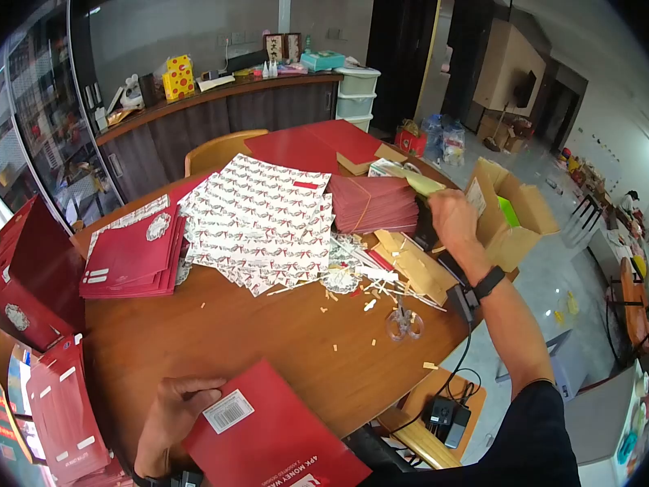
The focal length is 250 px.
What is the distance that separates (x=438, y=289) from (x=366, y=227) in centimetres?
19.1

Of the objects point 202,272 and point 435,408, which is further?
point 435,408

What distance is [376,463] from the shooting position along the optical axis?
41.0 cm

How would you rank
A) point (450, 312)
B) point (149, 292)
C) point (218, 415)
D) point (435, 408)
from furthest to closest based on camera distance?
1. point (435, 408)
2. point (450, 312)
3. point (149, 292)
4. point (218, 415)

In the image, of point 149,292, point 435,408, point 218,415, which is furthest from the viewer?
point 435,408

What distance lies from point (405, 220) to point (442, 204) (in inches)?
4.61

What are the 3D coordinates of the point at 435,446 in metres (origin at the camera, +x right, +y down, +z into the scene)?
(0.237, 0.422, 0.351)

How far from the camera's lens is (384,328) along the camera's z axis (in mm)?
388

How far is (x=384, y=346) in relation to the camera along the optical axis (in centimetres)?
36.7

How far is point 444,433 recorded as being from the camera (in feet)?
1.536

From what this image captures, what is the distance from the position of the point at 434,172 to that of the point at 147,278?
792 millimetres

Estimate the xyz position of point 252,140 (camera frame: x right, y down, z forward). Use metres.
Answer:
(-0.597, -0.862, 1.900)

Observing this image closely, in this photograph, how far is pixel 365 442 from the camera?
45.9 centimetres

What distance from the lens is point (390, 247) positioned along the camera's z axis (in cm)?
49.6

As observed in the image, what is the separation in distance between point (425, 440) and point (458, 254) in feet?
1.273

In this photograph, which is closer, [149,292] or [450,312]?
[149,292]

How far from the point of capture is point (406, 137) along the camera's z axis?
199.1 cm

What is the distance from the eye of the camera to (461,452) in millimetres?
428

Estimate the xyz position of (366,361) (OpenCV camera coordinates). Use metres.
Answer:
(0.066, 0.183, 0.352)

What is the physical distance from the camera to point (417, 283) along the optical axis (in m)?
0.444

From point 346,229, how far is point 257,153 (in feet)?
5.086

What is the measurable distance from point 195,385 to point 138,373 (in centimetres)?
15.5
